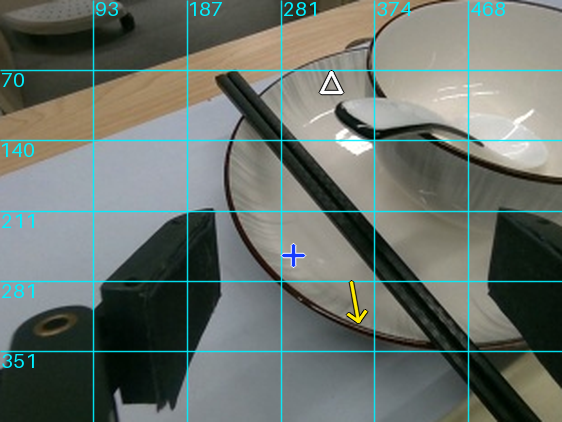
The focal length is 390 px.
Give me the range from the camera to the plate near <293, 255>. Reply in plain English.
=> It's roughly 6.6 inches from the lens.
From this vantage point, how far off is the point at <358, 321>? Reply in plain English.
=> It's roughly 5.2 inches from the lens.
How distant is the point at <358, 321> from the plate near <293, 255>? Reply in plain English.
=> I'd say 1.7 inches.
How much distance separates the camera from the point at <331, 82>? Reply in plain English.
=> Close to 8.8 inches.
